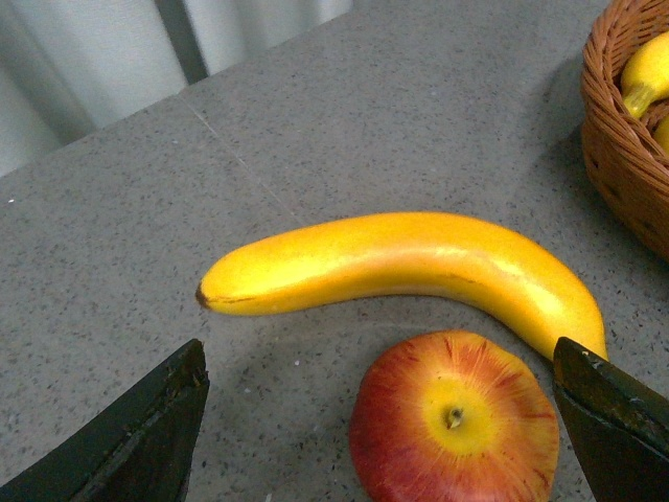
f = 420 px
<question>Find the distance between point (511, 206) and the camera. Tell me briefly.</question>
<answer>Its depth is about 252 mm.</answer>
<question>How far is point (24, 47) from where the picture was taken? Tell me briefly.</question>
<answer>Point (24, 47) sits about 275 mm away.</answer>
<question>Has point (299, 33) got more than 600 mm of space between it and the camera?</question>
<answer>nope</answer>
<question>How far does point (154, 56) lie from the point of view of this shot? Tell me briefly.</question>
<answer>307 mm.</answer>
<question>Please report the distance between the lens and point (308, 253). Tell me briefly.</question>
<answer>It's 197 mm away.</answer>
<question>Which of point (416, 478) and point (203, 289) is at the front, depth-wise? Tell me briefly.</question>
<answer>Point (416, 478), I think.</answer>
